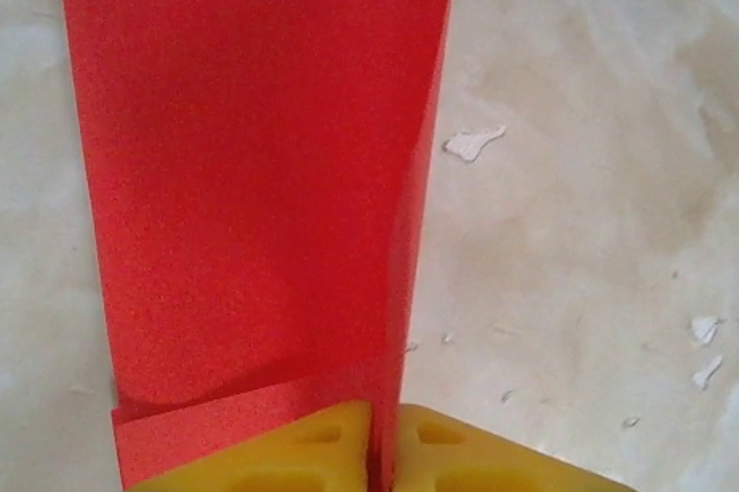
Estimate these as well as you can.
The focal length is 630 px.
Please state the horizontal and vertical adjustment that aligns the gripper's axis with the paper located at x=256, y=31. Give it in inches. left: 1.0 inches and up: 1.9 inches
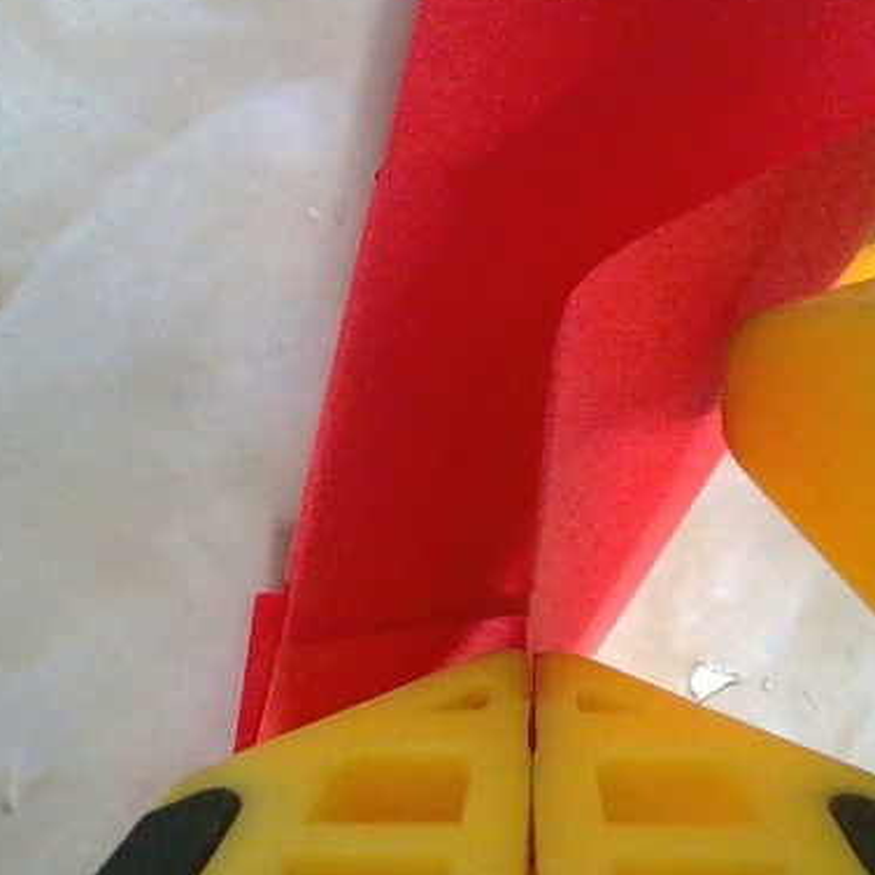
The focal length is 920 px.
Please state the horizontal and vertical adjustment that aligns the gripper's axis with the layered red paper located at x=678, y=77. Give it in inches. right: 0.7 inches and up: 2.1 inches
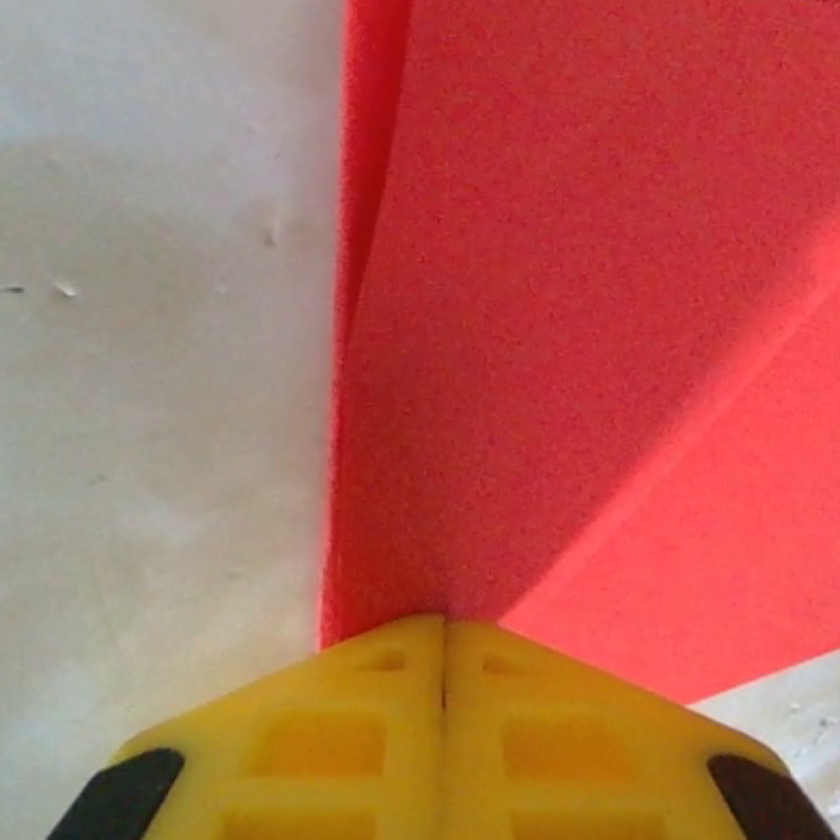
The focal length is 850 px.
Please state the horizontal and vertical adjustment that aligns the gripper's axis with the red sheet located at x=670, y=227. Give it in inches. right: 0.9 inches and up: 1.8 inches
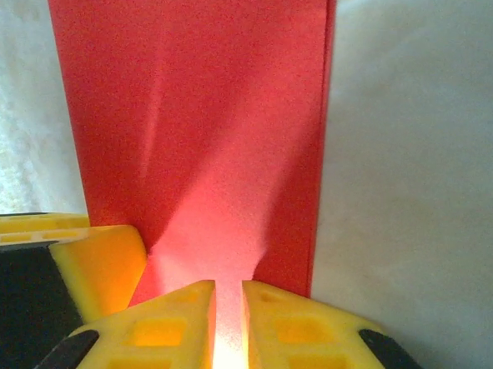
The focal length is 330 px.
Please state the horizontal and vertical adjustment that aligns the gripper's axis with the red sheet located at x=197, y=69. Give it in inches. left: 0.3 inches and up: 2.4 inches
